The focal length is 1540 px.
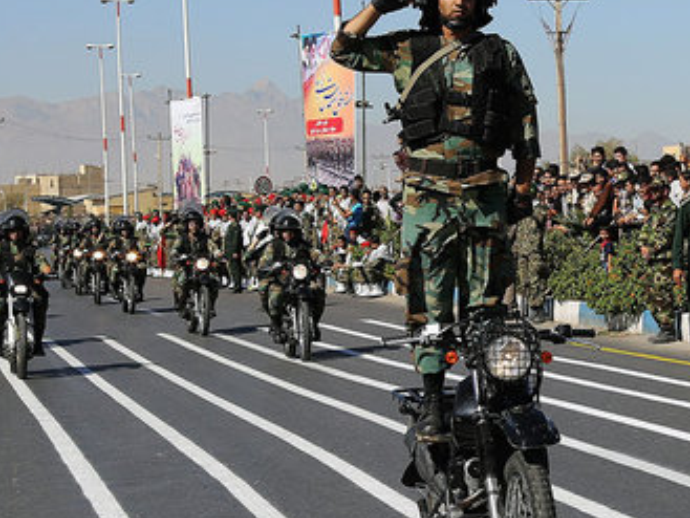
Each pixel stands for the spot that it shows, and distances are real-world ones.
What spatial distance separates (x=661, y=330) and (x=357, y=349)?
3.78 meters

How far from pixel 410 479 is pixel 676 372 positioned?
9.29m

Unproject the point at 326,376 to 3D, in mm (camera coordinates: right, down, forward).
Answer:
(-190, 1189, 15674)

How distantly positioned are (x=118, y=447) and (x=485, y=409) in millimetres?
6174

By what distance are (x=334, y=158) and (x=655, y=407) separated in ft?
95.5

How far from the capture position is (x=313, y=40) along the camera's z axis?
4212 centimetres

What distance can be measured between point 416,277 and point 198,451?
4690 mm

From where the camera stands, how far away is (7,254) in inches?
713

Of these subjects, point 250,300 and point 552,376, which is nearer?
point 552,376

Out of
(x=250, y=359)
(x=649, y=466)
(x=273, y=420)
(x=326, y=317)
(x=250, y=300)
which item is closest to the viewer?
(x=649, y=466)

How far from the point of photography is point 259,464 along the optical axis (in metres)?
9.85

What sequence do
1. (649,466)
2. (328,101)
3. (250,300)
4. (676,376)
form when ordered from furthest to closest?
(328,101), (250,300), (676,376), (649,466)

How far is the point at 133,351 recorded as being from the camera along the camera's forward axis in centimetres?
2009

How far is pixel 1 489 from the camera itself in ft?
31.1

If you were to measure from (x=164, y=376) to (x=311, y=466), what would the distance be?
698 cm

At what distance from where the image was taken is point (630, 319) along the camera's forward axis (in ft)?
67.6

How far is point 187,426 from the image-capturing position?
1202cm

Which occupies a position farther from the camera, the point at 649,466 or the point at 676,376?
the point at 676,376

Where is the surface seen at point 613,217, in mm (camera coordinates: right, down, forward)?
(4130, -646, 23557)

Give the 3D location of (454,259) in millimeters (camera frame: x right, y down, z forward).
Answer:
(431, 0, 6090)

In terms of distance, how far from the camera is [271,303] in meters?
18.8

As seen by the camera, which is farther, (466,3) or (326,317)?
(326,317)

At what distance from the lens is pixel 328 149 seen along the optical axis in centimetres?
4093
